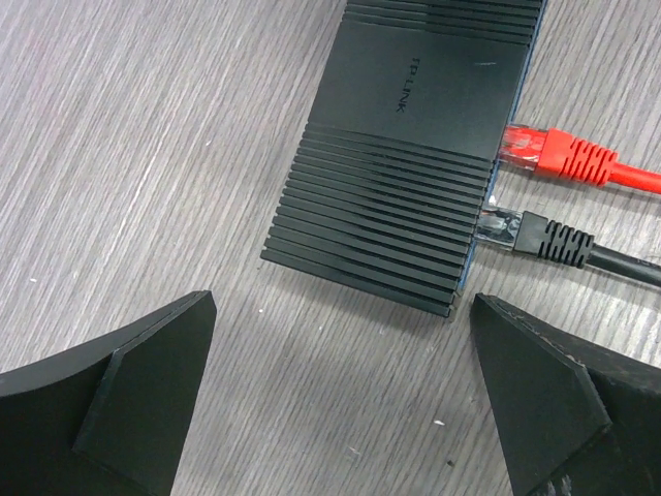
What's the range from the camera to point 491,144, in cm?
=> about 13 cm
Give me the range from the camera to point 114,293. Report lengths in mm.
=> about 201 mm
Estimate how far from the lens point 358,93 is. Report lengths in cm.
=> about 15 cm
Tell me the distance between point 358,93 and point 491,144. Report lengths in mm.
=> about 47 mm
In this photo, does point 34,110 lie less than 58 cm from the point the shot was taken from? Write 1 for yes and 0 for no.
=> 1
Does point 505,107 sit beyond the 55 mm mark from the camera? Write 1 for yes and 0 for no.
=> 1
